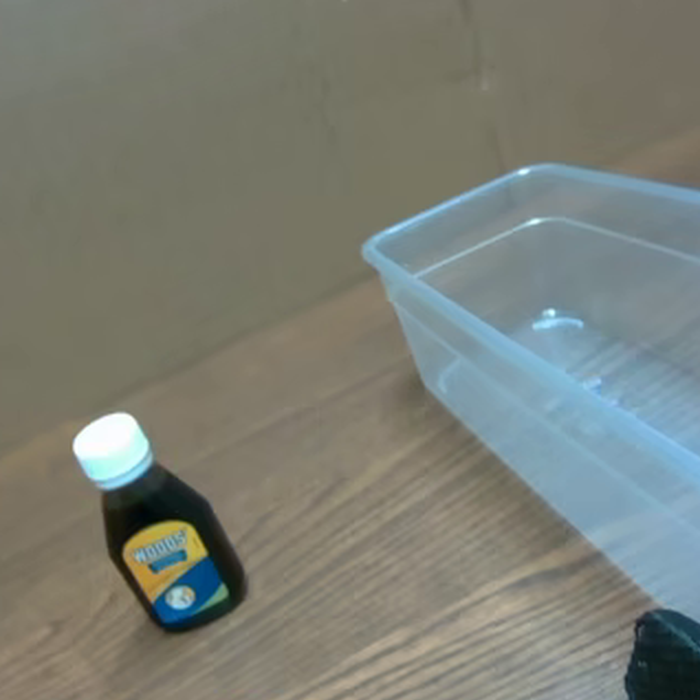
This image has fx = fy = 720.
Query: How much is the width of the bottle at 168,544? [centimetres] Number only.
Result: 4.7
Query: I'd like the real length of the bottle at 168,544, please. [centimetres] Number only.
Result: 11.3
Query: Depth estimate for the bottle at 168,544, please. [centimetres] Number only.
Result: 32.3
